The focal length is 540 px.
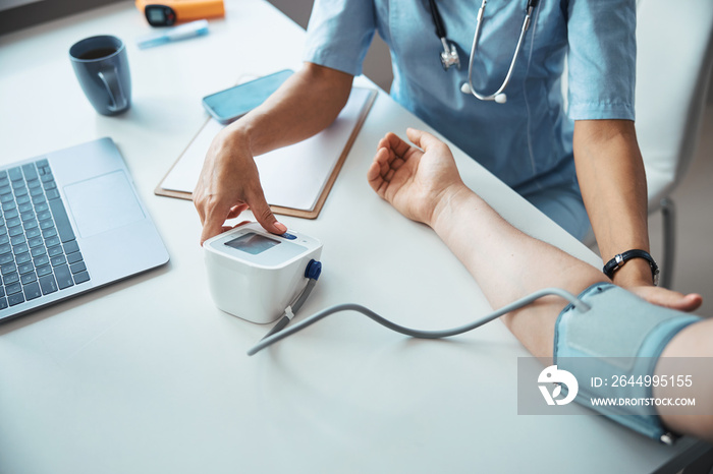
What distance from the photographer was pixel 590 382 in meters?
0.51

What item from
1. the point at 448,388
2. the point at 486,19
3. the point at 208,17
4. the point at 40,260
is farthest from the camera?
the point at 208,17

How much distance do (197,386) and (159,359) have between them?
2.4 inches

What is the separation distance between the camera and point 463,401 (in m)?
0.54

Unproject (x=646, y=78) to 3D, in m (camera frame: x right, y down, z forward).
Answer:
(0.53, -0.29, 1.00)

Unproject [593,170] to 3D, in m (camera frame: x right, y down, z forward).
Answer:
(0.34, -0.09, 0.77)

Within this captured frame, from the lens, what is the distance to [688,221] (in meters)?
1.74

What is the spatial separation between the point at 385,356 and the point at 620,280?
31cm

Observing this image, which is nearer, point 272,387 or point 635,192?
point 272,387

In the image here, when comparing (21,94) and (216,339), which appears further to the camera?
(21,94)

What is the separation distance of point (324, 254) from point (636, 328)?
1.20 ft

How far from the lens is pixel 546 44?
870 millimetres

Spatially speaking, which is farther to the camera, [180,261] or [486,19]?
[486,19]

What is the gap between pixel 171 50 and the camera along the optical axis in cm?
114

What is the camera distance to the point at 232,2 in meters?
1.27

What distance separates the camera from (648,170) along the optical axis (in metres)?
1.06

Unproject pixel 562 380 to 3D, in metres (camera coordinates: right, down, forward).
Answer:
(0.20, 0.14, 0.54)

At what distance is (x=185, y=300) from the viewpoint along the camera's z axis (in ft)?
2.16

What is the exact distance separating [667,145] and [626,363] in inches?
27.1

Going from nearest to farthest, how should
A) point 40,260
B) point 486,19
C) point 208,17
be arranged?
point 40,260
point 486,19
point 208,17

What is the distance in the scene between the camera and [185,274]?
0.69 m

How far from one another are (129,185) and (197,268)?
8.6 inches

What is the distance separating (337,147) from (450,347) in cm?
40
